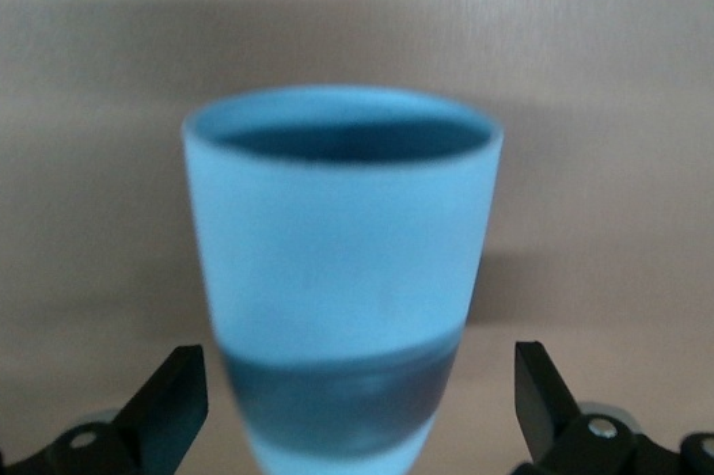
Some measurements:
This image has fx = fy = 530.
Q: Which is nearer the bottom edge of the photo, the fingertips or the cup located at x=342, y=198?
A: The fingertips are closer to the bottom edge than the cup located at x=342, y=198.
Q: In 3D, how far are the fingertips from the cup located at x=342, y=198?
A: It measures 83 millimeters.
